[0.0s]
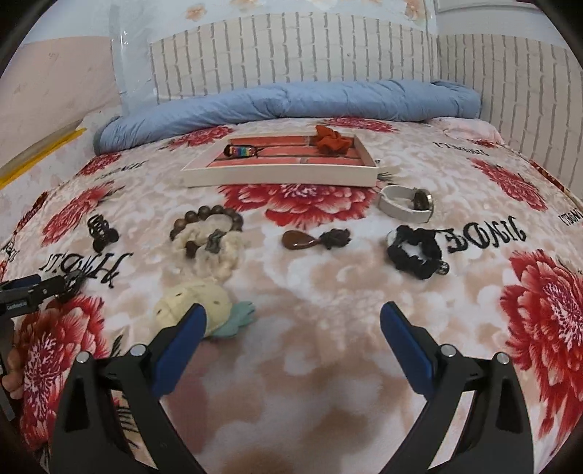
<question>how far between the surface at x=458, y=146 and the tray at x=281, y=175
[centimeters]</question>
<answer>69.8</answer>
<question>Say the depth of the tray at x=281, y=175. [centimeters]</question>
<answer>33.7</answer>
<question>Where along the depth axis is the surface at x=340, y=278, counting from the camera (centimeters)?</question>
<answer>20.0</answer>
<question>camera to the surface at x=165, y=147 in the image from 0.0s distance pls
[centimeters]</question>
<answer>67.4</answer>
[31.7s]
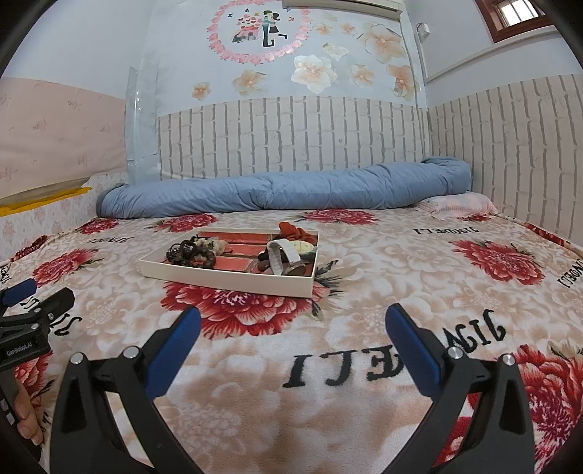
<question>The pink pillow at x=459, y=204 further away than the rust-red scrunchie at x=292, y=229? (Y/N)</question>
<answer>Y</answer>
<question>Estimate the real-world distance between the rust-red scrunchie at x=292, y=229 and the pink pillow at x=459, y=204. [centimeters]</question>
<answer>78.4</answer>
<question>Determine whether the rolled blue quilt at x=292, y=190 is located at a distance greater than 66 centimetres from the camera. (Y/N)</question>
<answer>Y</answer>
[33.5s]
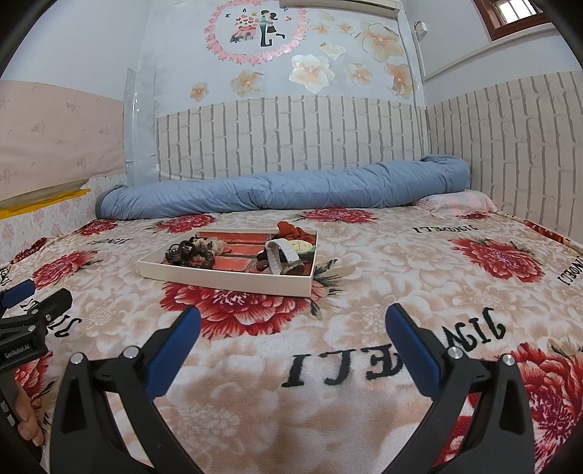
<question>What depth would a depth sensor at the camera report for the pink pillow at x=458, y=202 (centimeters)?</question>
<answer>76.7</answer>
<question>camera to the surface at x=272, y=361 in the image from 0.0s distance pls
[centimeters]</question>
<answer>13.5</answer>
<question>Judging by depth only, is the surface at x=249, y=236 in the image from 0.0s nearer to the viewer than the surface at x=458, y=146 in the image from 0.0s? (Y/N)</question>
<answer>Y</answer>
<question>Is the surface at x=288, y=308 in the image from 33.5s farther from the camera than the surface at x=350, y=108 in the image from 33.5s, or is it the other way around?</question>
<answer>surface at x=350, y=108 in the image from 33.5s</answer>
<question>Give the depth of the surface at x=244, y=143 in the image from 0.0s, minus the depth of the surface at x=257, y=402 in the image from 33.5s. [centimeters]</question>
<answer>38.1</answer>
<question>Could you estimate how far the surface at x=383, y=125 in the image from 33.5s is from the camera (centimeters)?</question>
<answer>121.5</answer>
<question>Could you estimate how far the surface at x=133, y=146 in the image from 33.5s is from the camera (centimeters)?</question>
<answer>117.5</answer>
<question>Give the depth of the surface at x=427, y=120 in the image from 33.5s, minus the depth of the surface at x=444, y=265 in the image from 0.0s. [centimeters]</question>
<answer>98.8</answer>
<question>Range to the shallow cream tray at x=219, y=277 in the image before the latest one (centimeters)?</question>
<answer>33.1</answer>
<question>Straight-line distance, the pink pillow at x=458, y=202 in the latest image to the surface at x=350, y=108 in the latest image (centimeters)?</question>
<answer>85.1</answer>
